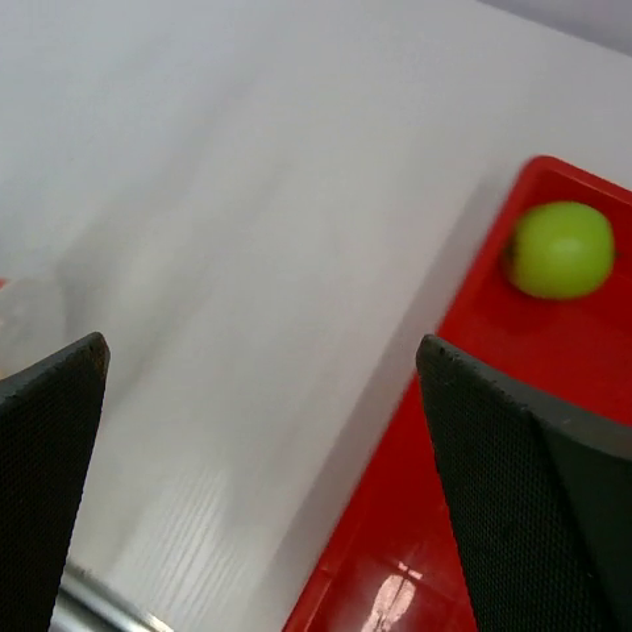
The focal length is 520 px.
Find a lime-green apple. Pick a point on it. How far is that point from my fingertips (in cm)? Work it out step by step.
Where the fingertips would meet: pixel (257, 377), depth ≈ 14.9 cm
Lime-green apple: pixel (561, 249), depth ≈ 39.1 cm
Ahead = object depth − fingertip depth = 39.1 − 14.9 = 24.2 cm
Right of the fingertips ≈ 23.1 cm
Down from the fingertips ≈ -7.0 cm
Distance = √(ahead² + right² + down²) = √(24.2² + 23.1² + (-7.0)²) = 34.2 cm
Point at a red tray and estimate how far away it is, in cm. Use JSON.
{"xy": [570, 368], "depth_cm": 42.2}
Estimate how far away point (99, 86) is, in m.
0.55
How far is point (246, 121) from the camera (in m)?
0.52
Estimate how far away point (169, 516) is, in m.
0.39
